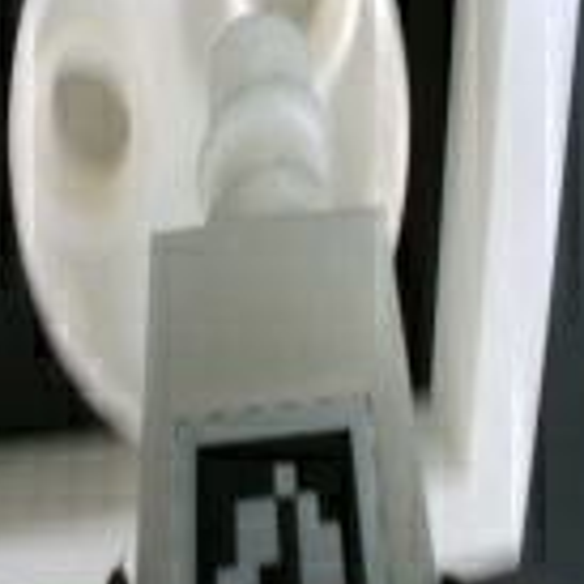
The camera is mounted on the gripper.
Query: quick q: the held leg at column 283, row 453 farther from cam than the seat disc at column 147, row 134? Return a boolean.
Result: false
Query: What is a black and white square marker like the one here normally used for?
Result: It normally helps a camera identify an object and work out its position and orientation.
Query: What's the camera depth reading for pixel column 479, row 496?
Result: Estimated at 20.7 cm.
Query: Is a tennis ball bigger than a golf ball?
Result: Yes, a tennis ball is bigger than a golf ball.
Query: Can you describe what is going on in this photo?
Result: A pale grey piece with a ridged, rounded end is in the foreground, with a black and white square marker on its flat face. Behind it is a large white rounded disc with a hole in it, and a long white strip stands on the right against a dark background. The picture is quite blurry.
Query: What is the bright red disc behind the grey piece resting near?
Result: The disc is white rather than red, and it is near a long white strip on the right.
